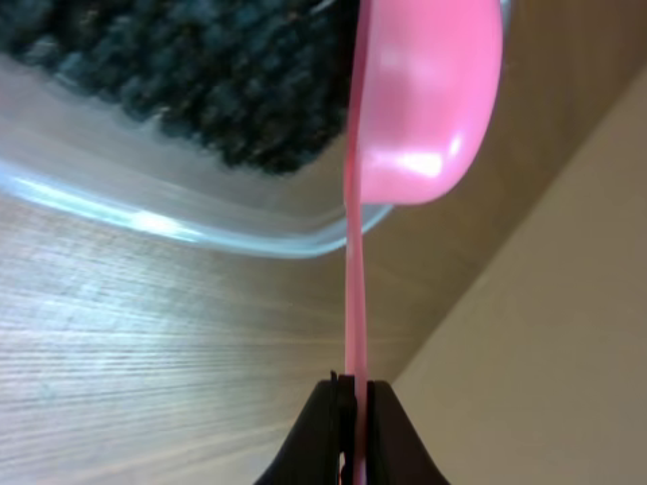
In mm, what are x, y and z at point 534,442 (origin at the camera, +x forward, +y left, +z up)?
(481, -242, -229)

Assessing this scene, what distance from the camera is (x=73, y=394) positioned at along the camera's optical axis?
0.233 metres

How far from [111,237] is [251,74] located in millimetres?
96

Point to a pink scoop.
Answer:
[421, 93]

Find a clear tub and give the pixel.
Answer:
(131, 202)

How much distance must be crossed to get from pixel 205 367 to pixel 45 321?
4.46 inches

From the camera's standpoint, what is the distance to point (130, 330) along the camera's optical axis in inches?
9.07

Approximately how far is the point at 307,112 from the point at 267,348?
0.677 ft

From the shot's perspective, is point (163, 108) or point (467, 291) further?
point (467, 291)

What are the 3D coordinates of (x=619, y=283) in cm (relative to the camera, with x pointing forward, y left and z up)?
(46.2, -33.1, -4.6)

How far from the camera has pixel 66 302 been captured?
0.197m

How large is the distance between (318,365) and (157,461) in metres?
0.145

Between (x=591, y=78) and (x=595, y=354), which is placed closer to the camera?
(x=591, y=78)

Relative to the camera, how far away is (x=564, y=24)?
30.8 centimetres

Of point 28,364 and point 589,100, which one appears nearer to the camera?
point 28,364

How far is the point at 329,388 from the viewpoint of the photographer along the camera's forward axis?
85 millimetres

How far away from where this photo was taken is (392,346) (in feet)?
1.610

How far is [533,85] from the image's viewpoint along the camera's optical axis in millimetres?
334

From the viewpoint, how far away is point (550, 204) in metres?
0.507
